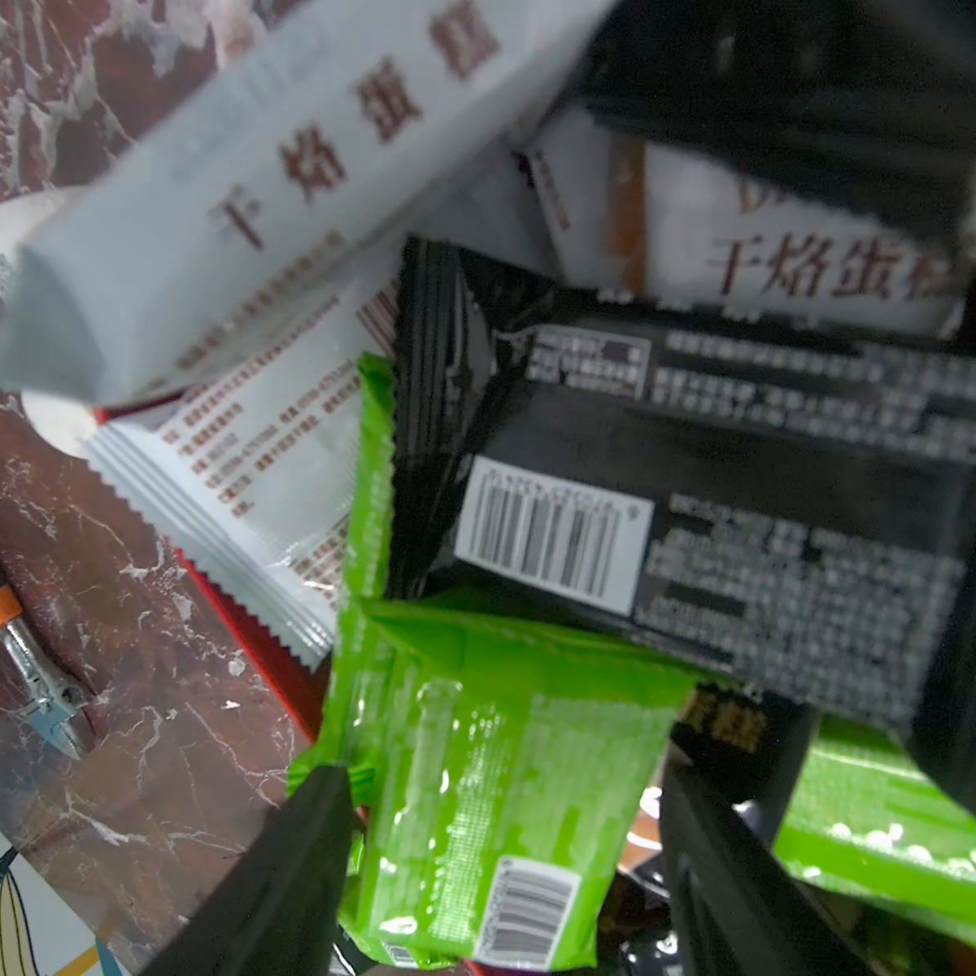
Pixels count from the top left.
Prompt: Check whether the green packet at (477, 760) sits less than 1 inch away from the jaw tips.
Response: yes

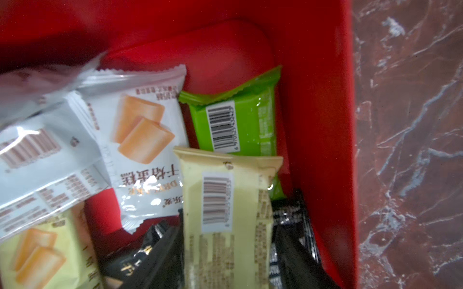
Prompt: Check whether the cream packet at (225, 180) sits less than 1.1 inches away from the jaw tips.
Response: no

